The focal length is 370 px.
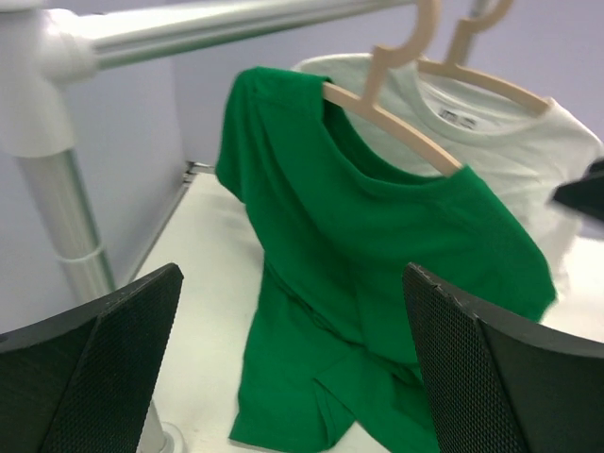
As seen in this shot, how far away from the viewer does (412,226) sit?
35.3cm

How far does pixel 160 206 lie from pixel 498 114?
0.573m

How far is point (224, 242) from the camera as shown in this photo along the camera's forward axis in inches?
24.71

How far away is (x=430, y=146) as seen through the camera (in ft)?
0.995

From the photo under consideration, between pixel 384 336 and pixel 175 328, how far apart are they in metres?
0.283

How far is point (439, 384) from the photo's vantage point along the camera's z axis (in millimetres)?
110

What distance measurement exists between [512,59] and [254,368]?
602 millimetres

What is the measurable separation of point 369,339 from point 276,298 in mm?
149

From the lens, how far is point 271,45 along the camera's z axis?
607 millimetres

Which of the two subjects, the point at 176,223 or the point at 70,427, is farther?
the point at 176,223

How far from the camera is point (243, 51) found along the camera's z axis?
24.39 inches

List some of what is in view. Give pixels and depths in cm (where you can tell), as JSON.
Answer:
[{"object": "green t-shirt", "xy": [377, 237], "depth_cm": 39.9}, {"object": "white red-printed t-shirt", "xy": [510, 132], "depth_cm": 46.0}, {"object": "beige hanger", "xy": [396, 127]}, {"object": "metal rail", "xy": [237, 23], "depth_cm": 18.4}]

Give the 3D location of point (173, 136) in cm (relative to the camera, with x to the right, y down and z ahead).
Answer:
(-26.4, -18.2, 71.7)

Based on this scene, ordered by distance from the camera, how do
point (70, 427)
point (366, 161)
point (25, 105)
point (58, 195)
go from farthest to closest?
point (366, 161) → point (58, 195) → point (25, 105) → point (70, 427)

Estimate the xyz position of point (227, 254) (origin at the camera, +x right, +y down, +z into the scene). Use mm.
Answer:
(-132, 41, 609)

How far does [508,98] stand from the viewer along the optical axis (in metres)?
0.449

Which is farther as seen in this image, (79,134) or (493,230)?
(79,134)

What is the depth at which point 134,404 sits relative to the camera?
0.113 m
